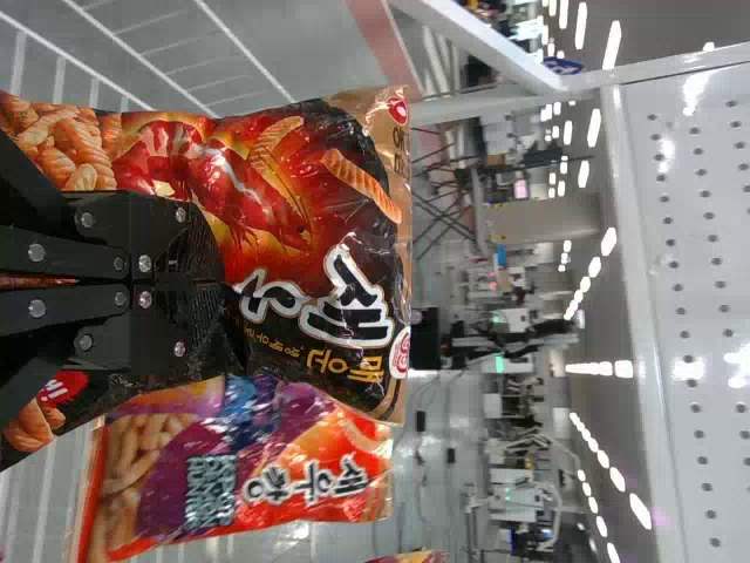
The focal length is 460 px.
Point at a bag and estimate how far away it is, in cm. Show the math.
Pixel: (219, 456)
Endpoints: (81, 482), (389, 434)
Apparent size = √((389 − 81)² + (482 − 434)²) = 312 px
Actual size ≈ 21.0 cm
Depth = focal length × actual size ÷ apparent size = 460 × 21.0 ÷ 312 = 31.0 cm
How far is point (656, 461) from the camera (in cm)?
29.5
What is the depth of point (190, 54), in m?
0.331
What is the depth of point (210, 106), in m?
0.392
